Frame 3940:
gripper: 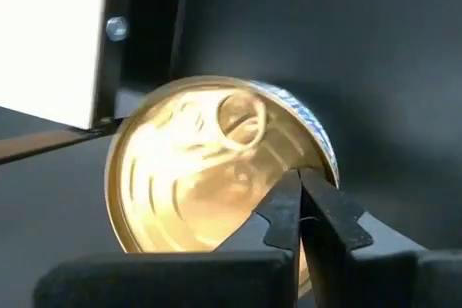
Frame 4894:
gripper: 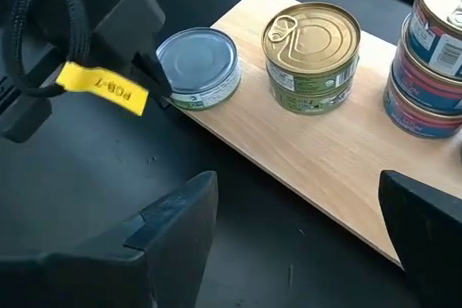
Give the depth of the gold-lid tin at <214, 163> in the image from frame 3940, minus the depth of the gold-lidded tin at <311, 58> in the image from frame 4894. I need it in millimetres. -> -159
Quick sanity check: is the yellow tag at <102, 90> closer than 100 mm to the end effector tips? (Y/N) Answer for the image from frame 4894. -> N
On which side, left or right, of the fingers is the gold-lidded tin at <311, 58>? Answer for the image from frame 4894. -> right
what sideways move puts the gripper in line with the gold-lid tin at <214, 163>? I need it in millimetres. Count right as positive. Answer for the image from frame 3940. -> -30
